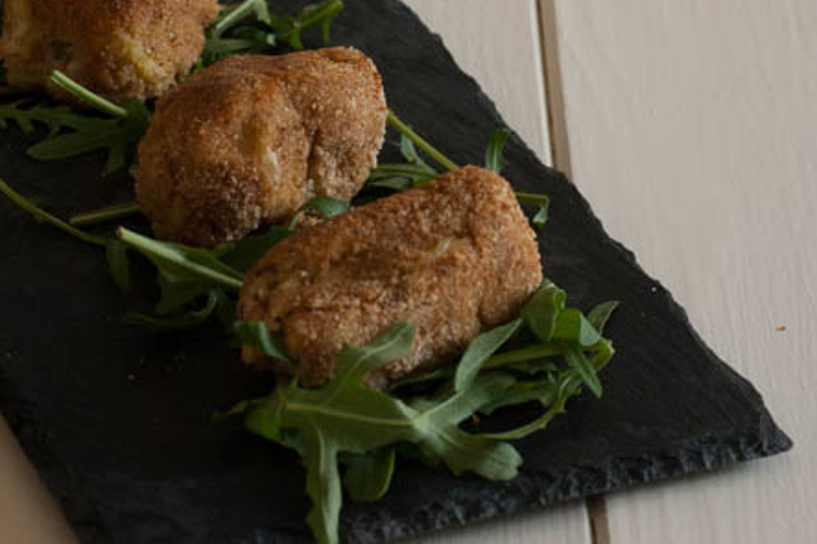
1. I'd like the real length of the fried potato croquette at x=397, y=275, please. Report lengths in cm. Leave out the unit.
6.1
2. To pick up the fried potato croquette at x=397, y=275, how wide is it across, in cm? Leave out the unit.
3.5
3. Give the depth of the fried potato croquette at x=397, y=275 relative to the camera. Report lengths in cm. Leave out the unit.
69.1
